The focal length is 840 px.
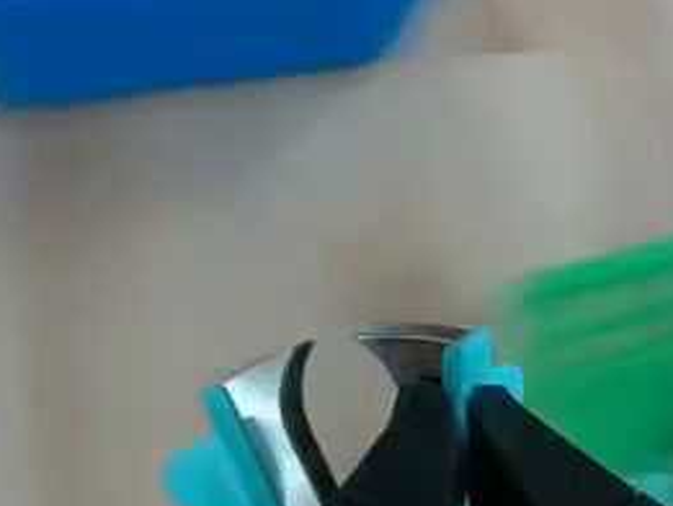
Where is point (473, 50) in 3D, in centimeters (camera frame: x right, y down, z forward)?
(4.7, -7.0, 29.1)

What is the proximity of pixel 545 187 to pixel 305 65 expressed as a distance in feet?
0.280

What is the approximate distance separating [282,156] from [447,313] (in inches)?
2.77

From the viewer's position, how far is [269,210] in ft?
0.831

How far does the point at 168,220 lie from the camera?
0.248 meters

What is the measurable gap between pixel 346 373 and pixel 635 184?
0.117 meters

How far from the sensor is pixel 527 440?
0.296 feet

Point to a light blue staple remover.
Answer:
(266, 450)

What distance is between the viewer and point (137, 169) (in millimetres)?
255

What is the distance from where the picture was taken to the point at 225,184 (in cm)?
25.6

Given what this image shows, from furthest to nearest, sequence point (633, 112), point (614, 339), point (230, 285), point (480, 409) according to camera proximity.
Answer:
1. point (633, 112)
2. point (230, 285)
3. point (614, 339)
4. point (480, 409)

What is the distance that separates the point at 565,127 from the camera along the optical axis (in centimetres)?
28.0

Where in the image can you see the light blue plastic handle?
(470,378)

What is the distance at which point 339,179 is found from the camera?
26.1cm

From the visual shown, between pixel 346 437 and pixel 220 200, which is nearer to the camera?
pixel 346 437

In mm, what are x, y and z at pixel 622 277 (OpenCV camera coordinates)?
(67, 6, 192)

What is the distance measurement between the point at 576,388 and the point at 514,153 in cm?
8.2

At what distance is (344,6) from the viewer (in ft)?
0.788

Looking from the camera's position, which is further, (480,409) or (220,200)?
(220,200)
